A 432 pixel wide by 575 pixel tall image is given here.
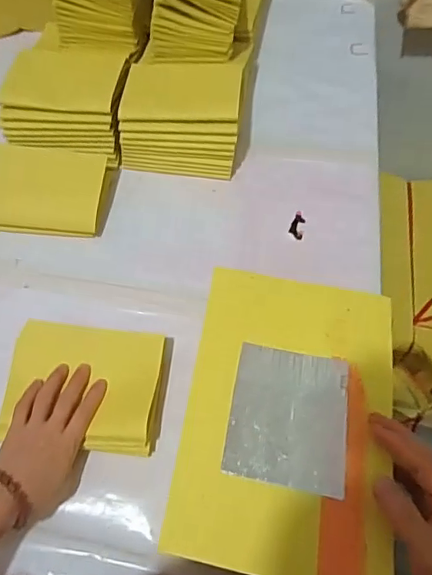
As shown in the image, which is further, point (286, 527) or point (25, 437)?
point (25, 437)

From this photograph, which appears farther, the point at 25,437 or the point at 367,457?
the point at 25,437

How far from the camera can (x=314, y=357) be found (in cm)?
43.7

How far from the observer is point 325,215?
717 millimetres

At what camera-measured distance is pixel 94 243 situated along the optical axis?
0.690 meters

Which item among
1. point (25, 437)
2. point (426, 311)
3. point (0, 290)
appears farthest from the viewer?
point (426, 311)

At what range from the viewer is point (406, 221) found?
1.270 m

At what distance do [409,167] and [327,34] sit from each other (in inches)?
26.33

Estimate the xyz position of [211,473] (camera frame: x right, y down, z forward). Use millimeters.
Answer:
(-4, 135, 391)

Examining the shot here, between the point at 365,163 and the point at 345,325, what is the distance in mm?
399

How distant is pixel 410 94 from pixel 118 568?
1.310 metres

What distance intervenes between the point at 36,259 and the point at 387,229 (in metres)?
0.891

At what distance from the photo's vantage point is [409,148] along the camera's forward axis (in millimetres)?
1421

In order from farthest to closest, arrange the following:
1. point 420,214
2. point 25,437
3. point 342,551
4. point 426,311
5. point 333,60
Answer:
point 420,214 → point 426,311 → point 333,60 → point 25,437 → point 342,551

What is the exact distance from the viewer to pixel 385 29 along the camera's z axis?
1.002 m

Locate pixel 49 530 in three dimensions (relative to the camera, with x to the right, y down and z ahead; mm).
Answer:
(-167, 241, 526)

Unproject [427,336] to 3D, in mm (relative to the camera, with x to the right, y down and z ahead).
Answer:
(450, 100, 1138)

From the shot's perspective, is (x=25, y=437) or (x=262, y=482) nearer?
(x=262, y=482)

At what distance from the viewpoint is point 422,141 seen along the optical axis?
140.9 centimetres

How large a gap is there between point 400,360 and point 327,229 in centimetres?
62.6

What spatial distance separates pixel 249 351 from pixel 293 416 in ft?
0.198

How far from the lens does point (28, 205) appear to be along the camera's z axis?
66.4 centimetres

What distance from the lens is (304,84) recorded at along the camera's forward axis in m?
0.846
